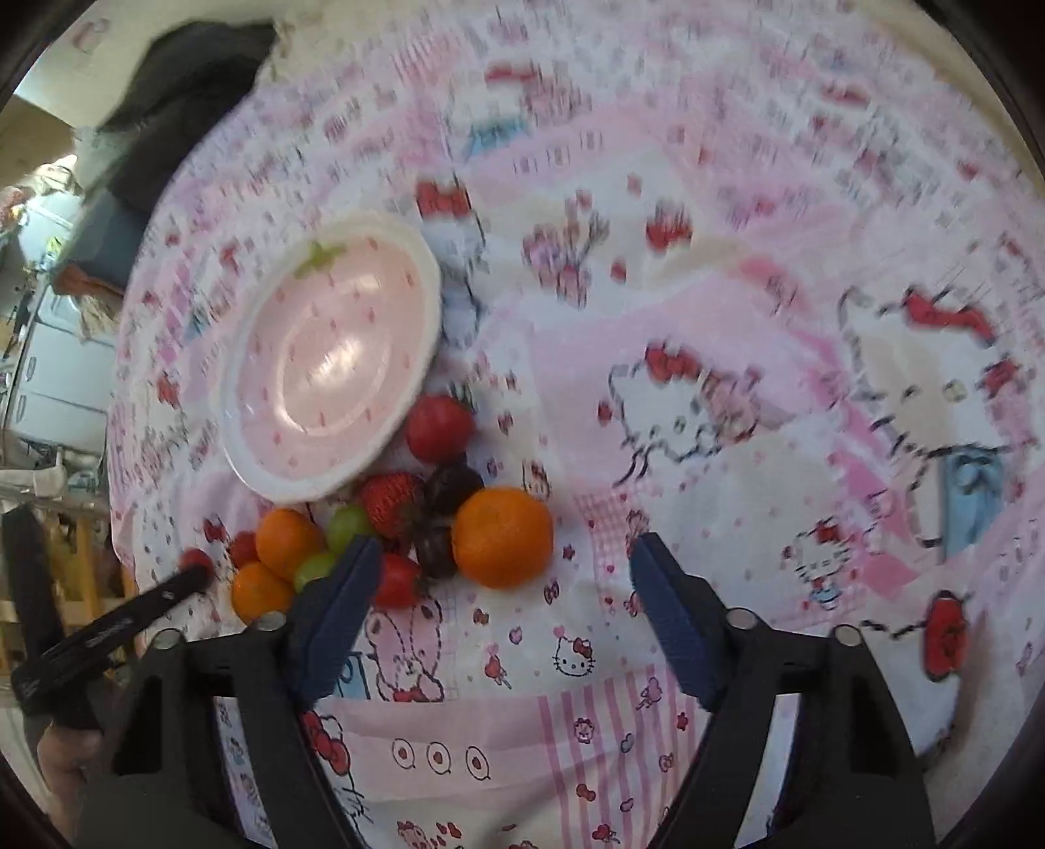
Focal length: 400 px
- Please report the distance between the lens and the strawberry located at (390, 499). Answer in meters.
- Somewhere near 0.18 meters.
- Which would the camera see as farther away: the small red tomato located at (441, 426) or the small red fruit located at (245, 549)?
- I think the small red fruit.
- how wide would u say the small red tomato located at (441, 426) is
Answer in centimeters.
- 3 centimeters or so.
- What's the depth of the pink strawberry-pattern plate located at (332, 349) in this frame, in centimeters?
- Its depth is about 25 centimeters.
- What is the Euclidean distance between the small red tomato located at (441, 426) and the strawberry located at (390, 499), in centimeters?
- Best guess: 4 centimeters.
